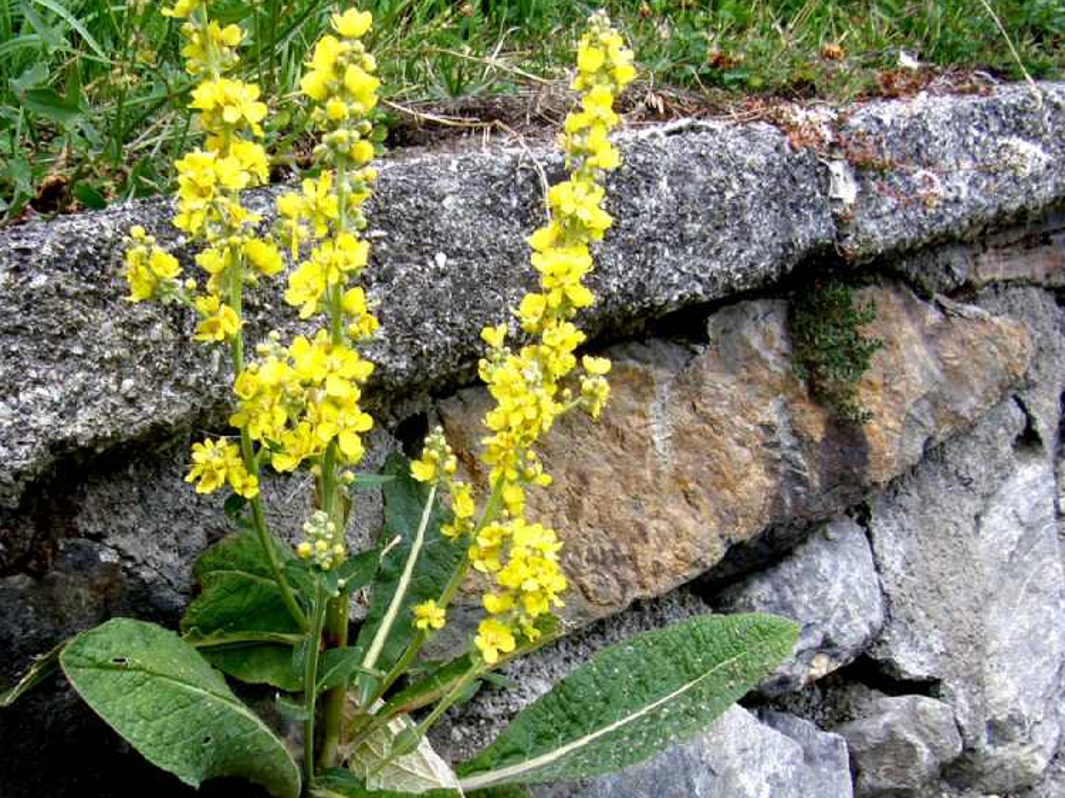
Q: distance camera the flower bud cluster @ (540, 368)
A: 26.5in
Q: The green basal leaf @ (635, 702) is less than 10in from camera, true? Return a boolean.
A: false
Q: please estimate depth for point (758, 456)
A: 37.2in
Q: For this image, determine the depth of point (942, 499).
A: 42.7in
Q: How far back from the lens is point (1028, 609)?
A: 43.6in
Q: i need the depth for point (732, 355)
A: 37.7in
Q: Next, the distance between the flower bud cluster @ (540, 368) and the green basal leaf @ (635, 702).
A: 6.8in
